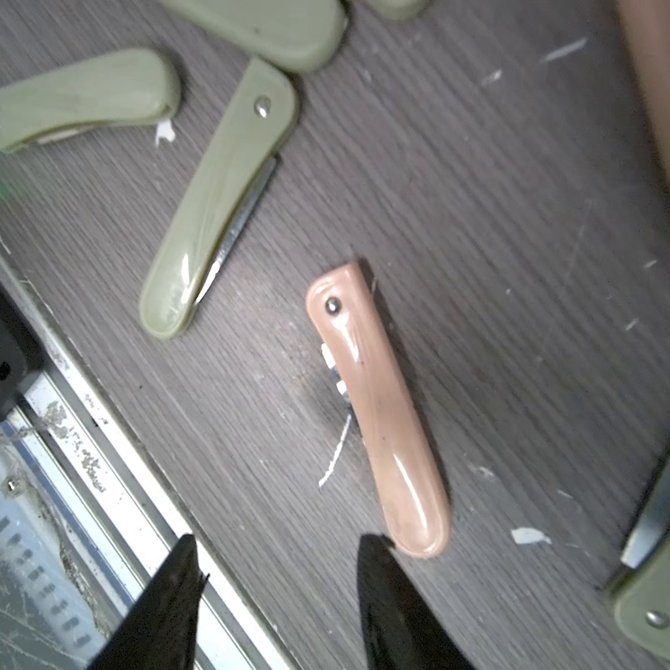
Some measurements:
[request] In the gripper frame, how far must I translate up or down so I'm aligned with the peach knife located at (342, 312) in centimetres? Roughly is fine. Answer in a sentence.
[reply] In the tool frame, the up-or-down offset from the tool line to the peach knife located at (342, 312) is 4 cm up.
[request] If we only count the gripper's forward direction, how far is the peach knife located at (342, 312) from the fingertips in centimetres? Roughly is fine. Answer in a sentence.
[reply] For the fingertips to be even with the peach knife located at (342, 312), the arm must advance 6 cm.
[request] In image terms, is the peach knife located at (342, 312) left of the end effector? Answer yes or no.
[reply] no
